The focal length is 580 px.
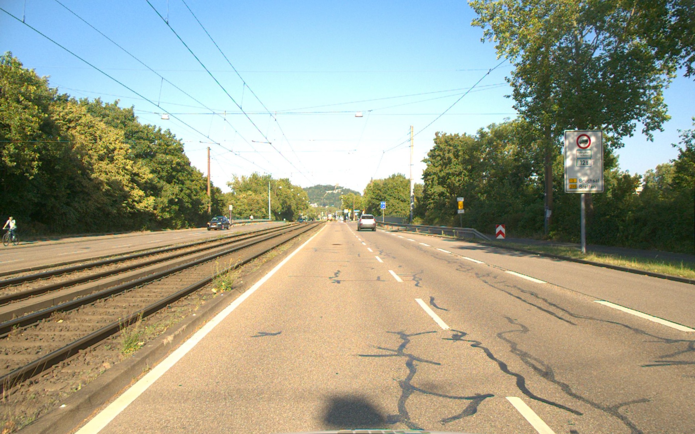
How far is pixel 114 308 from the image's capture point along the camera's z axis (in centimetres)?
1020

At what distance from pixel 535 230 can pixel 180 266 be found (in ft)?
87.7

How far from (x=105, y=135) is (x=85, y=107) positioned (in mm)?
4647

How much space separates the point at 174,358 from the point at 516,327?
467cm

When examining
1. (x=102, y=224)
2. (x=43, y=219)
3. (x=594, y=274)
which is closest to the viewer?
(x=594, y=274)

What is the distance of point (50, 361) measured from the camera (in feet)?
19.2

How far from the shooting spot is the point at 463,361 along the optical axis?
6261 mm

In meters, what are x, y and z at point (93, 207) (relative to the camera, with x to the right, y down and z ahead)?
(-22.69, -0.51, 51.18)

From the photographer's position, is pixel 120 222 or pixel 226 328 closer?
pixel 226 328

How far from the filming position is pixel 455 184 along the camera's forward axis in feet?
189

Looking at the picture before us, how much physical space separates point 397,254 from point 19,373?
60.3 feet

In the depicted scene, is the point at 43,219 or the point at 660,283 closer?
the point at 660,283

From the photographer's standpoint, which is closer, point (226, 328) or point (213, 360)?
point (213, 360)

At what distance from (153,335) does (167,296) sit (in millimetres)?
4534

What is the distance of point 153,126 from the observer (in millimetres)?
75241

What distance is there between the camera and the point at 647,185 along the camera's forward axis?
35.7 metres

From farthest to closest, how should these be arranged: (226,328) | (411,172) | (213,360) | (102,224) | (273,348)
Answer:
(411,172) → (102,224) → (226,328) → (273,348) → (213,360)

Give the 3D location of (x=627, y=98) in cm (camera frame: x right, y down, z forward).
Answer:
(1289, -516, 2746)

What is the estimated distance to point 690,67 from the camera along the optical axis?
72.7 feet

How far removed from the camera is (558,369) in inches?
232

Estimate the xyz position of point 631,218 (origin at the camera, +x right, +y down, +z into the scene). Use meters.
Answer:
(13.36, 0.26, 28.11)

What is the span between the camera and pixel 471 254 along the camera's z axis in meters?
24.4

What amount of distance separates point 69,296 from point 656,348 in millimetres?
9748
